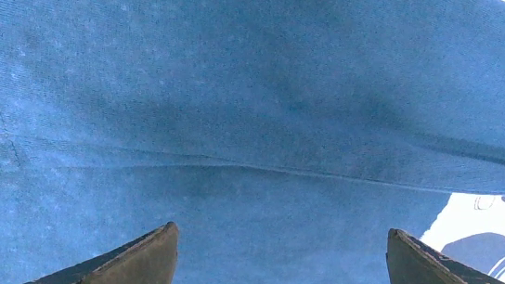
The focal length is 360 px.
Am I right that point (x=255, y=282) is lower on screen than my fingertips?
Yes

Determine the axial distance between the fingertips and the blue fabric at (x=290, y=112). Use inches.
2.2 in

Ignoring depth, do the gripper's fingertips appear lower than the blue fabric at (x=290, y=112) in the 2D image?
Yes

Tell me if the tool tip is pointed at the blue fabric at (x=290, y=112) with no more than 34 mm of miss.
Yes

